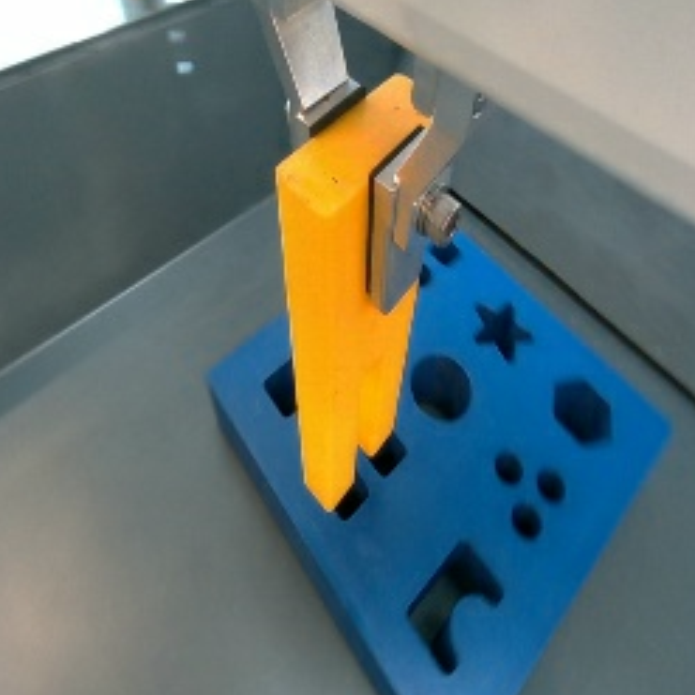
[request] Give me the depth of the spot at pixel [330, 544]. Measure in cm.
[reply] 25 cm
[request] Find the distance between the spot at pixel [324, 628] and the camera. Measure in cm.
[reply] 28 cm
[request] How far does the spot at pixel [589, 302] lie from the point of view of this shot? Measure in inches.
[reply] 16 in
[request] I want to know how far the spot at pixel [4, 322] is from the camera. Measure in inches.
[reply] 14 in
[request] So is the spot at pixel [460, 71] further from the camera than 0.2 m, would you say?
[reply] no
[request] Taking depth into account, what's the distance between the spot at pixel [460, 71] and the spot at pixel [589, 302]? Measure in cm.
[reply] 39 cm
